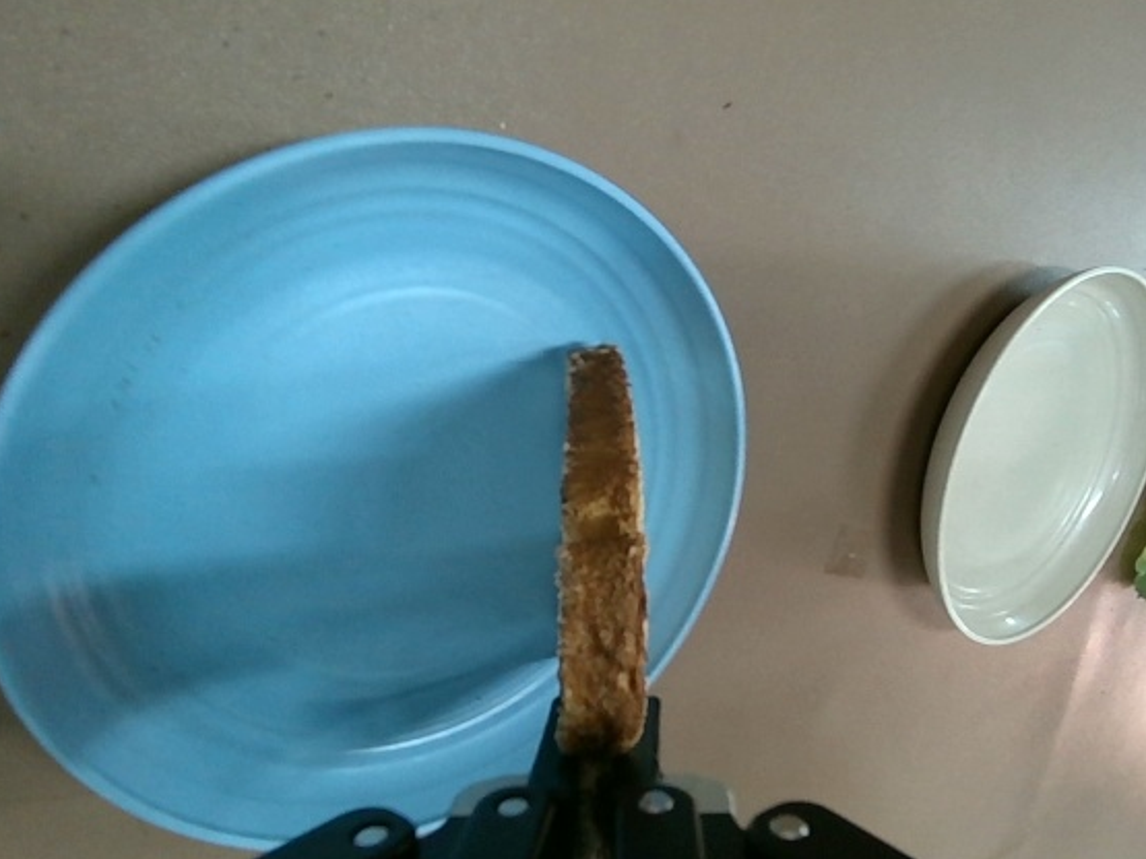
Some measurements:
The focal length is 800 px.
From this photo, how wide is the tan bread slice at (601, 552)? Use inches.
~0.6 inches.

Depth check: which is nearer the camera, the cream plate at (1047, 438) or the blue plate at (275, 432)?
The blue plate.

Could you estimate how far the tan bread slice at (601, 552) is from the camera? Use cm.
~13.7 centimetres.

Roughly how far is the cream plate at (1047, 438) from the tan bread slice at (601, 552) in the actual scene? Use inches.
~14.4 inches.

